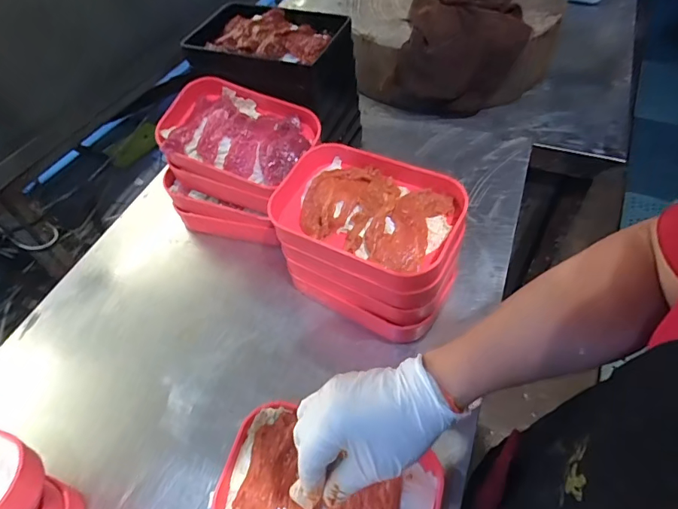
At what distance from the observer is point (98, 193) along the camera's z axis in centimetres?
146.3

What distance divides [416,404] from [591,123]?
2.052 feet

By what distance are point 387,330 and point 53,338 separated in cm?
40.7

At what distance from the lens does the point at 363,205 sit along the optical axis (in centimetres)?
44.7

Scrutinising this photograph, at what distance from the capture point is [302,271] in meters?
0.503

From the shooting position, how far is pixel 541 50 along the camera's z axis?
2.398 ft

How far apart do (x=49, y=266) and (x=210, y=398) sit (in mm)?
949

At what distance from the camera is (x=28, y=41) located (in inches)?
59.05

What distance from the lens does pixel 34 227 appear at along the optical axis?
1111mm

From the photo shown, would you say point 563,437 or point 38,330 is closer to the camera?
point 563,437

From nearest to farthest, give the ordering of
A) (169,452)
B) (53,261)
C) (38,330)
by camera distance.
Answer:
(169,452)
(38,330)
(53,261)

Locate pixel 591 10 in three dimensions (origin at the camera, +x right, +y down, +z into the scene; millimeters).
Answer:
(504, -488, 893)

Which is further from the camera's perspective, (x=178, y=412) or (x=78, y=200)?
(x=78, y=200)

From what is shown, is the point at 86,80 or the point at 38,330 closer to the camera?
the point at 38,330

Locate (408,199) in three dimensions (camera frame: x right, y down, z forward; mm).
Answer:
(71, -57, 459)

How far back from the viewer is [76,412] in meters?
0.488

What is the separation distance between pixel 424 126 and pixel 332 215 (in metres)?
0.350

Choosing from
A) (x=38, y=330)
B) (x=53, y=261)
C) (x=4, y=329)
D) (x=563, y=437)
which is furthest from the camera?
(x=4, y=329)

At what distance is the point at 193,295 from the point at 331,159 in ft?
0.826

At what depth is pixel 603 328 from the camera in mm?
327

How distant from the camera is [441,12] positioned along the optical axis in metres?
0.687

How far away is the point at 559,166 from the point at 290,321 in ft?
1.597

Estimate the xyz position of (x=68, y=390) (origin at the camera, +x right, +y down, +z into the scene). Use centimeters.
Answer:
(-30.6, 15.4, 50.6)
